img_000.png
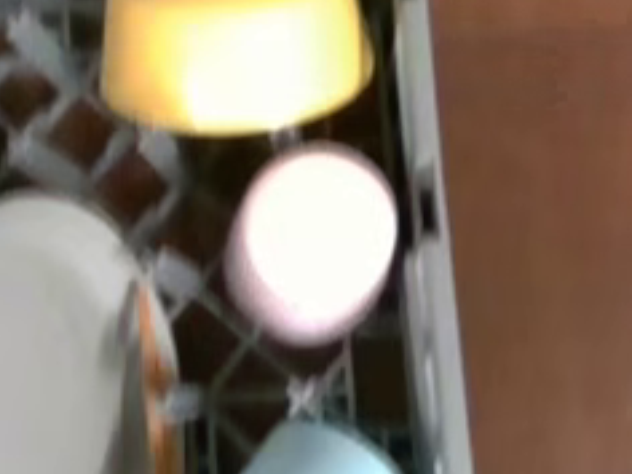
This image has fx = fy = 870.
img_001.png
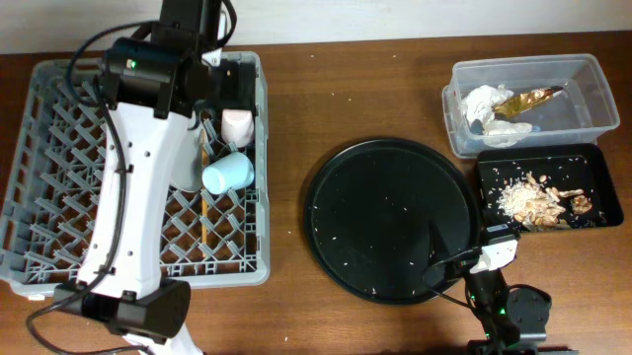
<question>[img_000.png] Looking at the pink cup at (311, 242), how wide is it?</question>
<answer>about 6.2 cm</answer>
